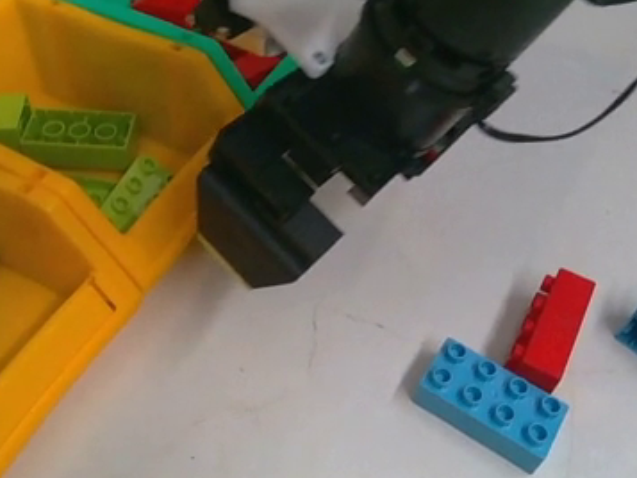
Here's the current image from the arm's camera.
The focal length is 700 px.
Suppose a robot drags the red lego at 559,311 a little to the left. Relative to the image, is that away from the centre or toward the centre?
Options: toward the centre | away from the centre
toward the centre
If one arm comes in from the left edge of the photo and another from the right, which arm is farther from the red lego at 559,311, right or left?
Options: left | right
left
